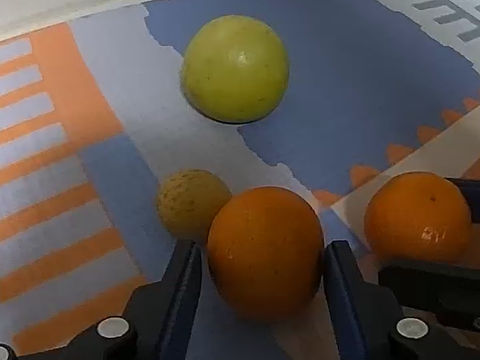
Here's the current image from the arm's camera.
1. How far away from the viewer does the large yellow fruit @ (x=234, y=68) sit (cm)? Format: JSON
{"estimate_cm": 17}
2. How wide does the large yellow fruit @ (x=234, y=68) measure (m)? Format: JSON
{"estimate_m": 0.05}
